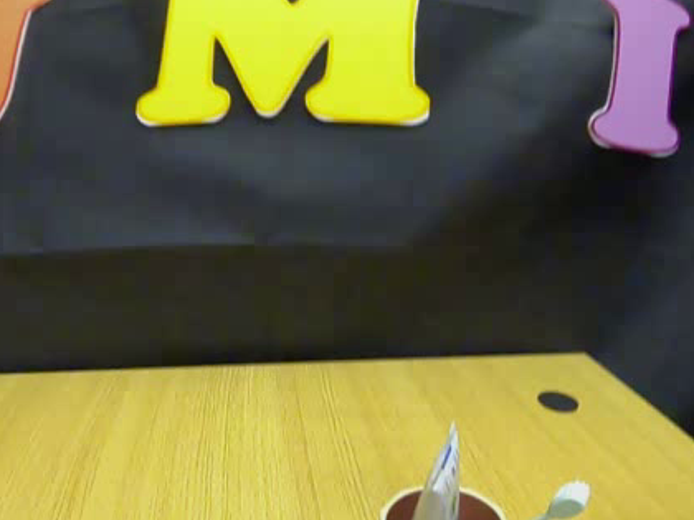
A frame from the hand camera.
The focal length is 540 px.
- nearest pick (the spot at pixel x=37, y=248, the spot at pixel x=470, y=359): The spot at pixel x=37, y=248
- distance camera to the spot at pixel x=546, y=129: 0.570 meters
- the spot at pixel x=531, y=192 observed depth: 0.600 meters
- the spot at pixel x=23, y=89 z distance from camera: 0.503 meters
